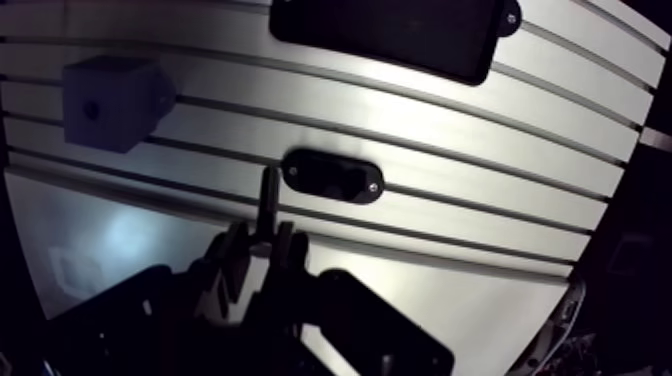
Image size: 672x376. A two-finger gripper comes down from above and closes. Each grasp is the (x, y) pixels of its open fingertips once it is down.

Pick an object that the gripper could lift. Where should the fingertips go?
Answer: [[337, 148], [340, 210]]

